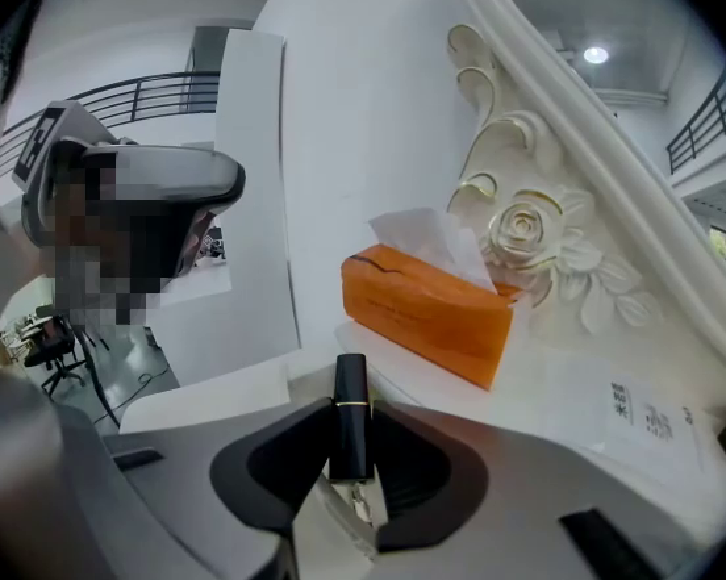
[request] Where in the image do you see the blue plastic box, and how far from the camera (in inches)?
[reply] not in view
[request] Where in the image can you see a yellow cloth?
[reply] not in this picture
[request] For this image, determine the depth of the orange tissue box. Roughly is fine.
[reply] 5 inches
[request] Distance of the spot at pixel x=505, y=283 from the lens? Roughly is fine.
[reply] 6 inches
